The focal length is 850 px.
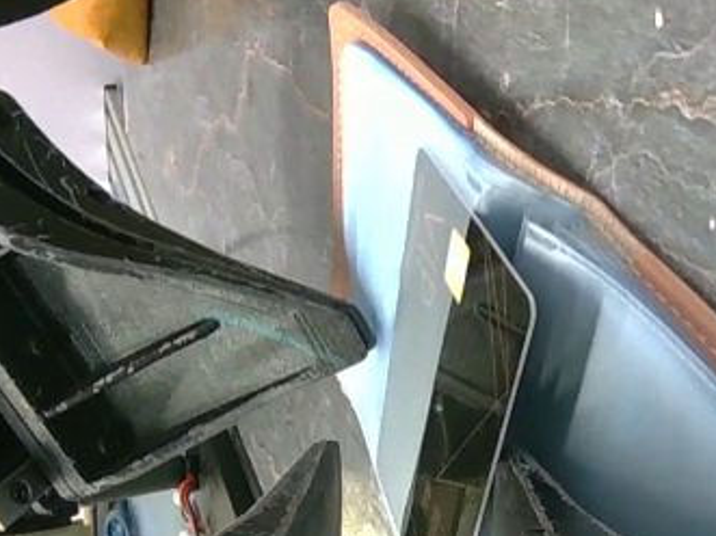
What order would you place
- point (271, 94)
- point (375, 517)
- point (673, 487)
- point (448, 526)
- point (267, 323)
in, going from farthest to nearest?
1. point (271, 94)
2. point (375, 517)
3. point (267, 323)
4. point (448, 526)
5. point (673, 487)

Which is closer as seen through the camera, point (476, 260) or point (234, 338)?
point (476, 260)

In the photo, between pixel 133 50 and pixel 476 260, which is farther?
pixel 133 50

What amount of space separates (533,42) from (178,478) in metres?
0.35

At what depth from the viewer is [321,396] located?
27.2 centimetres

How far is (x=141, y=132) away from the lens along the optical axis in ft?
1.77

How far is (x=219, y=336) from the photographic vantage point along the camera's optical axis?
20.6 centimetres

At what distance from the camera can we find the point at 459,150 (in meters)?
0.15

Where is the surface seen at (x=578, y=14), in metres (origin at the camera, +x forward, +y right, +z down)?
(0.133, 0.034, -0.039)

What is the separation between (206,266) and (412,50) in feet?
0.23

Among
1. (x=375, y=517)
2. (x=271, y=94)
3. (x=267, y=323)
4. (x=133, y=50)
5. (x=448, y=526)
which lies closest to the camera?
(x=448, y=526)

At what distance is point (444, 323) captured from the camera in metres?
0.16

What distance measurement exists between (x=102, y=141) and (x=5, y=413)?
517mm

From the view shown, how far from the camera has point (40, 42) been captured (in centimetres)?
63.5

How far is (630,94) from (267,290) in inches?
4.14

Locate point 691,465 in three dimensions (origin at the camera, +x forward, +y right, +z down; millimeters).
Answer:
(110, 45, 27)

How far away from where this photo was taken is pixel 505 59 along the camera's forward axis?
0.15 m

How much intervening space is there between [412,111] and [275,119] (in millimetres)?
128

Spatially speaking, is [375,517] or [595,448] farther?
[375,517]

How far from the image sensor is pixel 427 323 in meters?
0.16

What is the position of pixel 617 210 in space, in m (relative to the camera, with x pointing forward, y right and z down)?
(0.127, 0.039, -0.009)

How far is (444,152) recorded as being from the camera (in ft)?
0.49

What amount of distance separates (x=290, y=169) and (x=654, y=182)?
0.17 m
